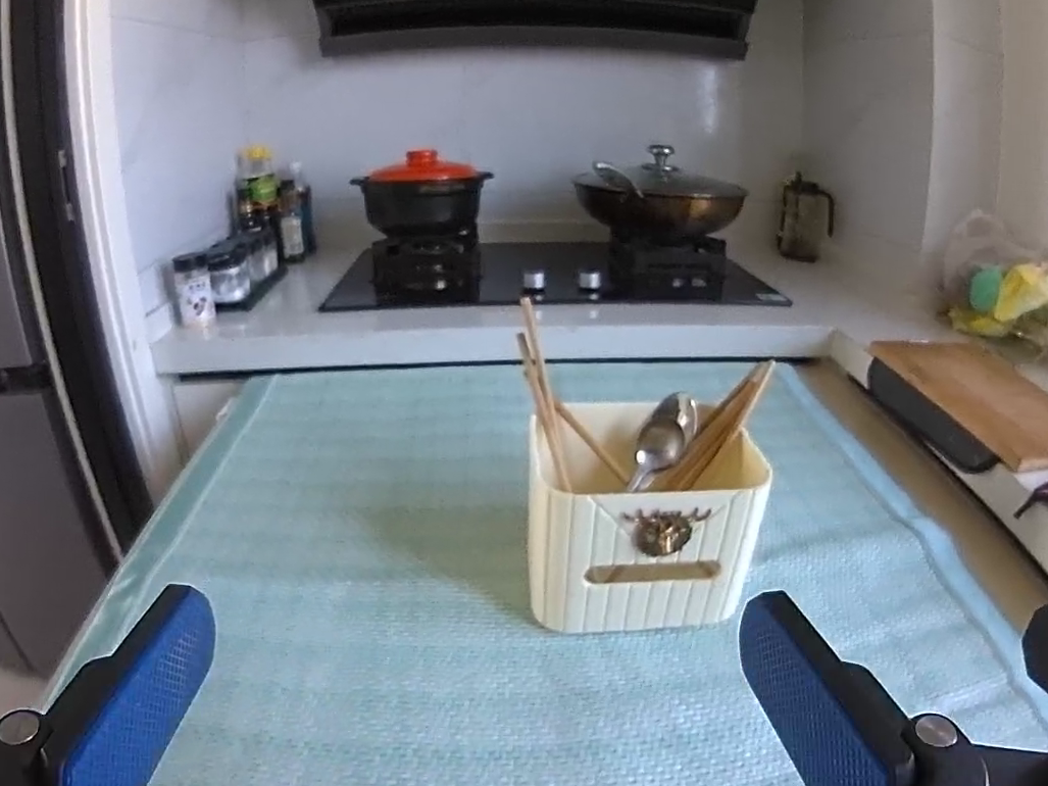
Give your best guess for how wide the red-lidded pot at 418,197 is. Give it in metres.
About 0.201 metres.
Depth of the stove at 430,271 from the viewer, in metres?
About 1.047 metres.
